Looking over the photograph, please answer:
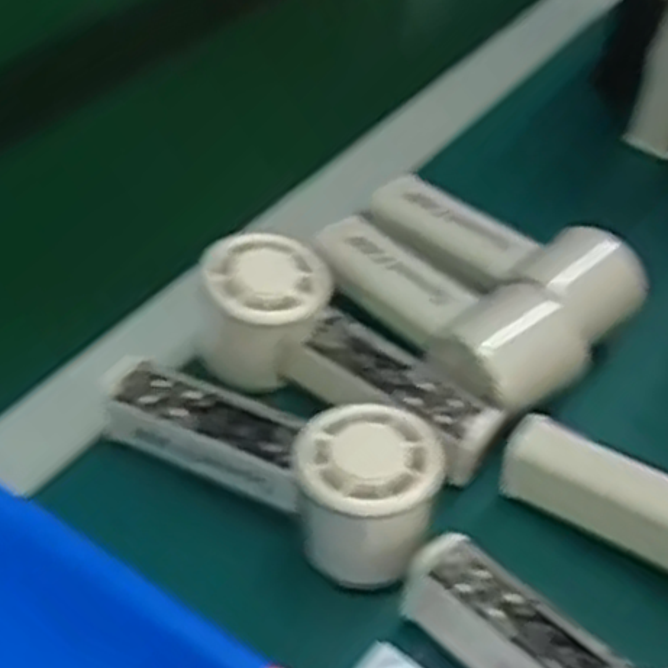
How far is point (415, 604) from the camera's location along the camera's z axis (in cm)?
42.6

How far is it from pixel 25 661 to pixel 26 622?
0.048 feet

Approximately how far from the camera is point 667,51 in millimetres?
661

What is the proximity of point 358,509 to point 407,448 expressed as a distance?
3.4 cm

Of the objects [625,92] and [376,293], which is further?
[625,92]

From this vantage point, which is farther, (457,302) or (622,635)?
(457,302)

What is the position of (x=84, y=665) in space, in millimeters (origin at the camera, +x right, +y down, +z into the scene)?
(-96, 128, 413)

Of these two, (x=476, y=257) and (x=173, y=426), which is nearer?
(x=173, y=426)

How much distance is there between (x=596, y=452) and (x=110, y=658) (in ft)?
0.719

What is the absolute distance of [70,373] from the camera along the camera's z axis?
536mm

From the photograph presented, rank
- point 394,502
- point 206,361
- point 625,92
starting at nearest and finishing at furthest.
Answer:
point 394,502 < point 206,361 < point 625,92

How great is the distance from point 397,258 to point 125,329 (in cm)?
14.4

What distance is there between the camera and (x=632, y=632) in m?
0.463

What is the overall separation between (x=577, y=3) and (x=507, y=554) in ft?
1.203

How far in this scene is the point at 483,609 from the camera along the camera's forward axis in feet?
1.341

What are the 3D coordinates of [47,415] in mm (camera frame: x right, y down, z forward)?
(-143, 41, 539)

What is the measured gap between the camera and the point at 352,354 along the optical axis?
19.28 inches

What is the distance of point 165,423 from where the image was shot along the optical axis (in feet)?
1.530

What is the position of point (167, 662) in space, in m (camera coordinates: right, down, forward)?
(-0.063, 0.125, 0.405)

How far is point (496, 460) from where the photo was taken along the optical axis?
0.484 metres

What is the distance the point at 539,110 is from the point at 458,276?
0.193 metres

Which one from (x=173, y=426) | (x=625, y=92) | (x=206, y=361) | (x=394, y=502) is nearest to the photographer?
(x=394, y=502)

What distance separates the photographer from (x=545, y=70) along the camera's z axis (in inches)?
27.00
